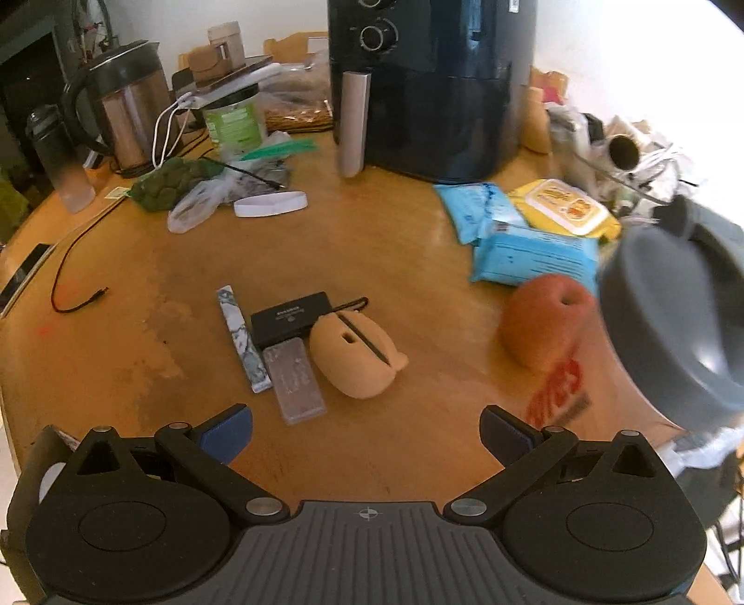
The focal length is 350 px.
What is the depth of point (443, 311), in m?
0.304
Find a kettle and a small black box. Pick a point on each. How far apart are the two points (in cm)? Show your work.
Kettle: at (125, 83), depth ~ 38.8 cm
Small black box: at (290, 320), depth ~ 28.5 cm
Gap in the image plane ~ 55.5 cm
Depth gap = 38.8 - 28.5 = 10.3 cm
Straight-line distance = sqrt(gap in the image plane**2 + depth gap**2) = sqrt(55.5**2 + 10.3**2) = 56.4 cm
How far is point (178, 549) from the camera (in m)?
0.039
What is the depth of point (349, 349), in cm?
23.3
